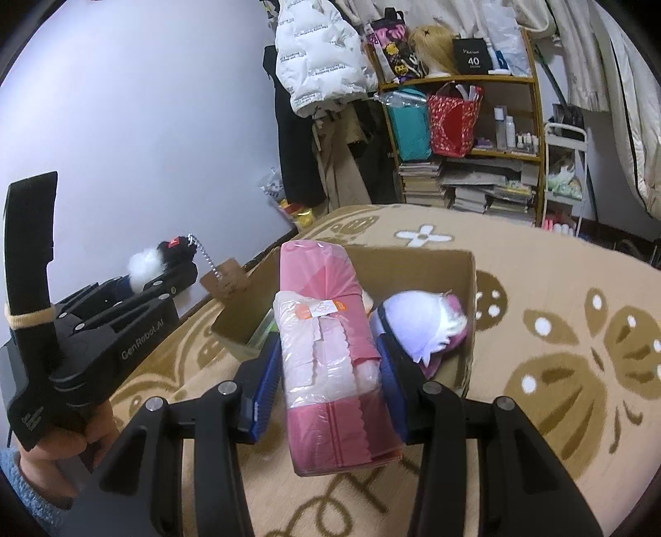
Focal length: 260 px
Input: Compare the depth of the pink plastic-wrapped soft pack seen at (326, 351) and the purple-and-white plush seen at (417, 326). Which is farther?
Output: The purple-and-white plush.
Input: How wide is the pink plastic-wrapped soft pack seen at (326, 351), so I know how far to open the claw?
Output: ~4.1 centimeters.
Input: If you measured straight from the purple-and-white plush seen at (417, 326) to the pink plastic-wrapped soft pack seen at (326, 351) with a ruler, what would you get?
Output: ~9.2 centimeters.
